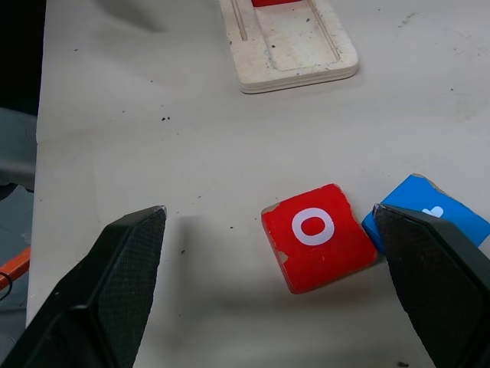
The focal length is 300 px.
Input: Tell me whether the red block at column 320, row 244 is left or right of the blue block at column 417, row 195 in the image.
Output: left
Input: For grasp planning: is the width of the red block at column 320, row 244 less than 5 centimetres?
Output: yes
